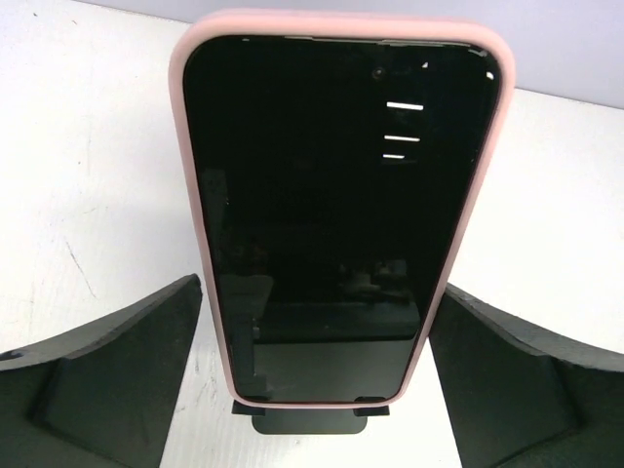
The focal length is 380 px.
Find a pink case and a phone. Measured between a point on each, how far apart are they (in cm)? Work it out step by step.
Pink case: pixel (232, 21), depth ≈ 7.3 cm
Phone: pixel (336, 134), depth ≈ 8.6 cm
Gap in the image plane ≈ 2.8 cm
Depth gap = 8.6 - 7.3 = 1.3 cm
Straight-line distance = sqrt(gap in the image plane^2 + depth gap^2) = sqrt(2.8^2 + 1.3^2) = 3.1 cm
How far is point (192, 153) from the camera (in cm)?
8.9
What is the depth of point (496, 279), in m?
0.25
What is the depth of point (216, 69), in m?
0.08
